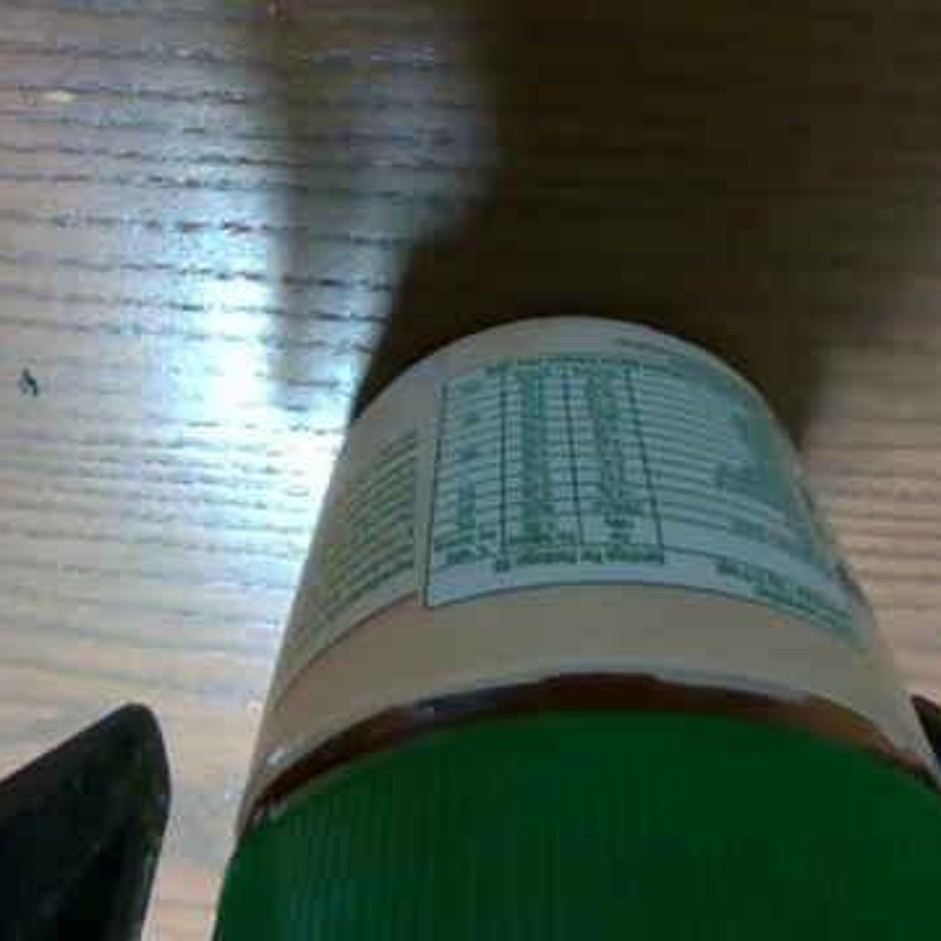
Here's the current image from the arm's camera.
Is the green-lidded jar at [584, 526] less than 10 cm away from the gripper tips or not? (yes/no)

yes

